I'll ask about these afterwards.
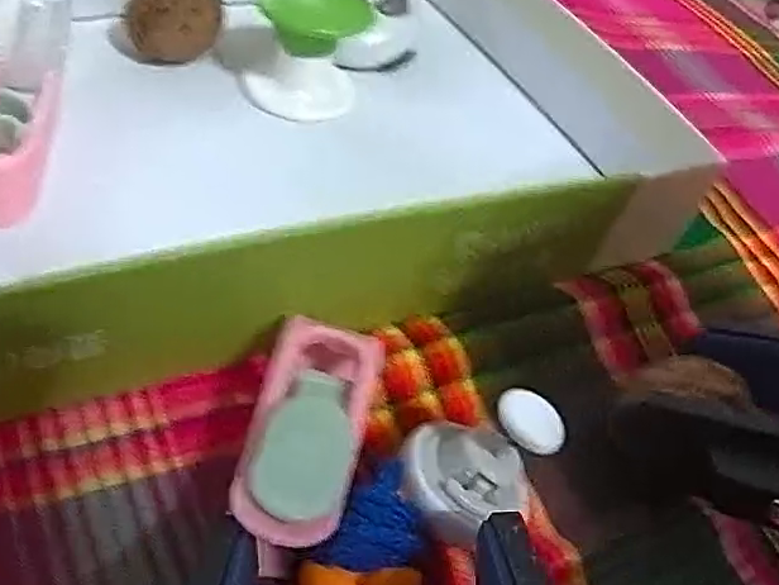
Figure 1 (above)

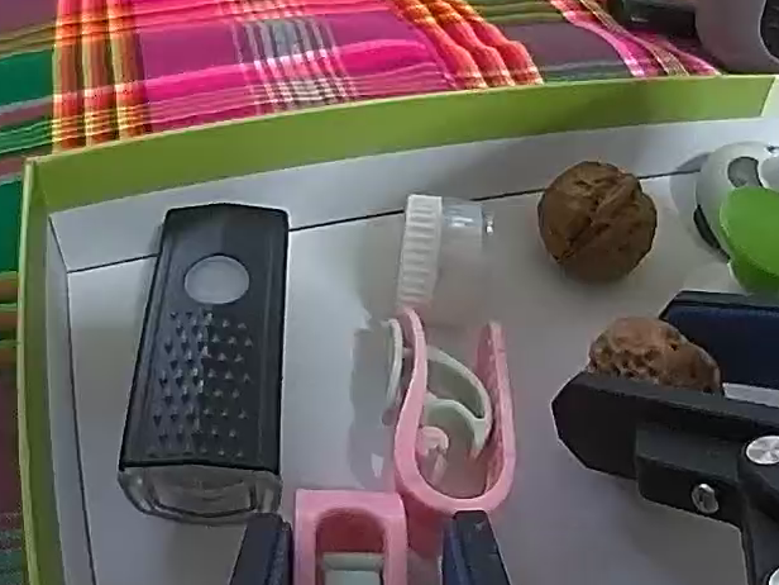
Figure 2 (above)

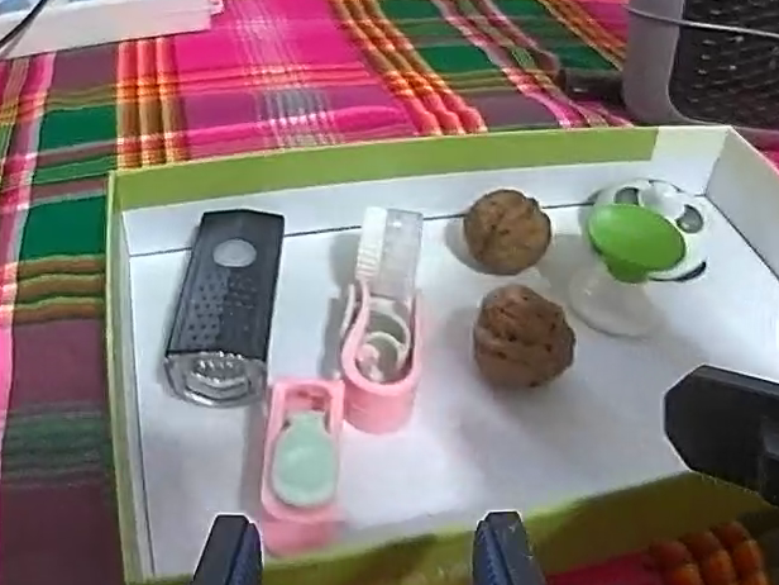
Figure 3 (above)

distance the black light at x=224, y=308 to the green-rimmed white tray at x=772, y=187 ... 209 millimetres
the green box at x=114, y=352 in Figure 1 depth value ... 134 millimetres
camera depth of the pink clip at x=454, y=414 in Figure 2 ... 142 millimetres
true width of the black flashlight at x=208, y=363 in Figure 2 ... 27 millimetres
